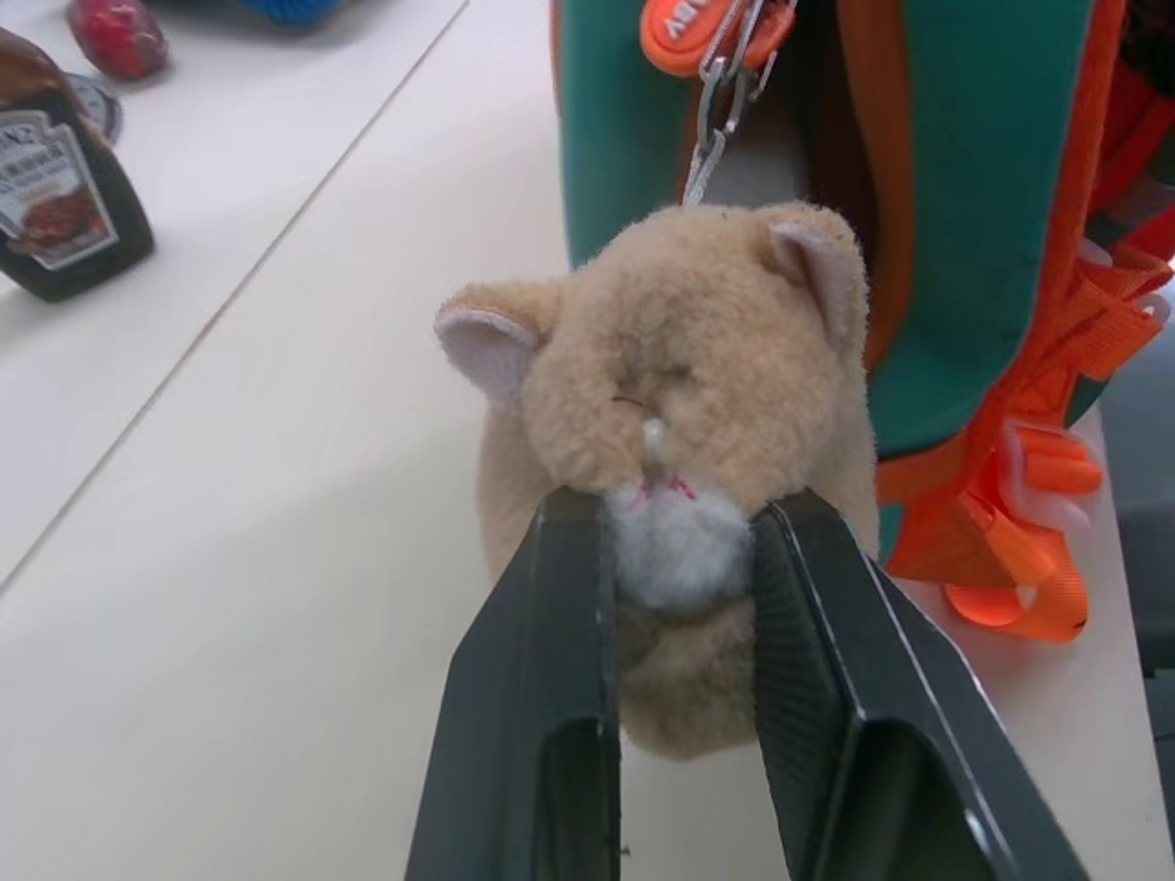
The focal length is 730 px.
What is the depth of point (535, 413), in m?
0.091
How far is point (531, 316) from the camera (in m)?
0.095
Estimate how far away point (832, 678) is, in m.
0.062
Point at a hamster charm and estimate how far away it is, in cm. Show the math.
Pixel: (682, 406)
Opposite edges: (633, 224), (748, 740)
Apparent span = √((748 - 633)² + (740 - 224)²) = 529 px
Physical span ≈ 6.5 cm
Distance from the camera = focal length × physical span / apparent span = 730 × 6.5 / 529 = 9.0 cm
